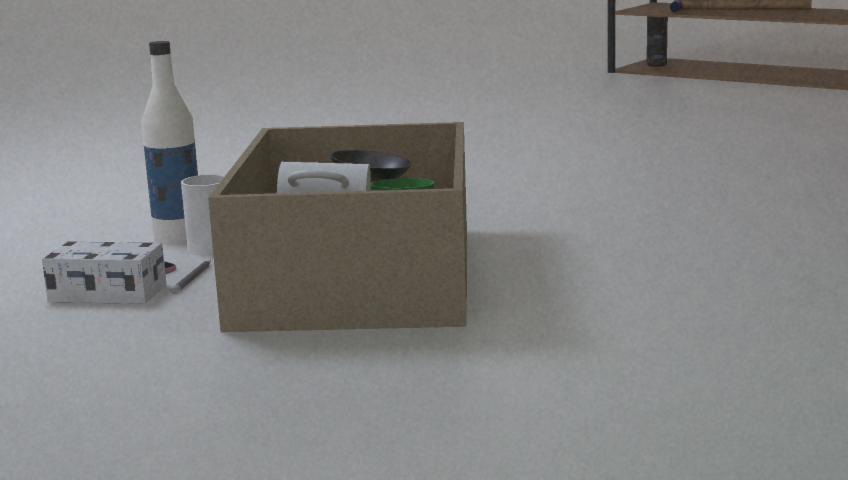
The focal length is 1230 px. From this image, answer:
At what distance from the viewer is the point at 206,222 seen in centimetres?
179.3

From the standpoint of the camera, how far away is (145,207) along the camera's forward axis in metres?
2.08

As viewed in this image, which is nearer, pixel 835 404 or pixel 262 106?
pixel 835 404

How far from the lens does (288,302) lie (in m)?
1.49

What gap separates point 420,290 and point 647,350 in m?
0.28

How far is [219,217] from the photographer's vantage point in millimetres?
1460

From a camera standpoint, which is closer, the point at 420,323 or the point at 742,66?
the point at 420,323

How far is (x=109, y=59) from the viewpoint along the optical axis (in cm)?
379.4

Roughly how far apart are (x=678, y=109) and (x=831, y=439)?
1624 mm

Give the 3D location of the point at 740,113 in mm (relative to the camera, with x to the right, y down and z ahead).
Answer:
(679, -271, 2645)

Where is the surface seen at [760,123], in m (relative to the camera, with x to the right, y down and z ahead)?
(0.693, -0.240, 2.539)

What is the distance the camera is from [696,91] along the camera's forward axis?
9.545 feet

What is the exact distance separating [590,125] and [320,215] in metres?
1.24

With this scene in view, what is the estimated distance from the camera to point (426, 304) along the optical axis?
4.865 ft

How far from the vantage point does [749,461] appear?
3.715ft

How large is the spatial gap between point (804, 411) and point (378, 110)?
174.0 cm
